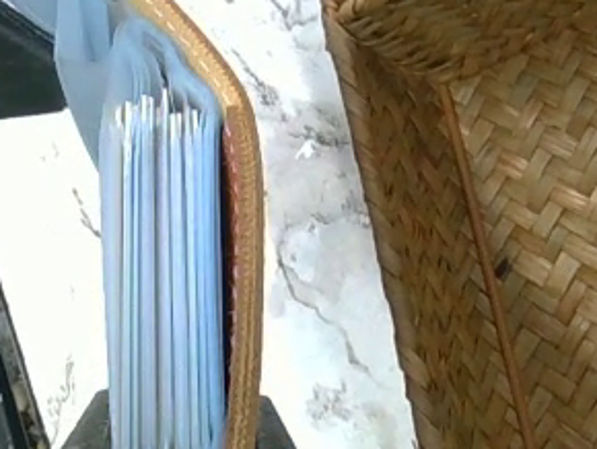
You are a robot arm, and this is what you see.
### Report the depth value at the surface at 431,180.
I'd say 23.5 cm.

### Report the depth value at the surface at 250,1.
I'd say 30.7 cm.

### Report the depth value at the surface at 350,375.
I'd say 26.0 cm.

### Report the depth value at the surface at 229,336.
I'd say 9.5 cm.

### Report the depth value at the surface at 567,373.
I'd say 22.0 cm.

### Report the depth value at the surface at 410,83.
I'd say 24.2 cm.

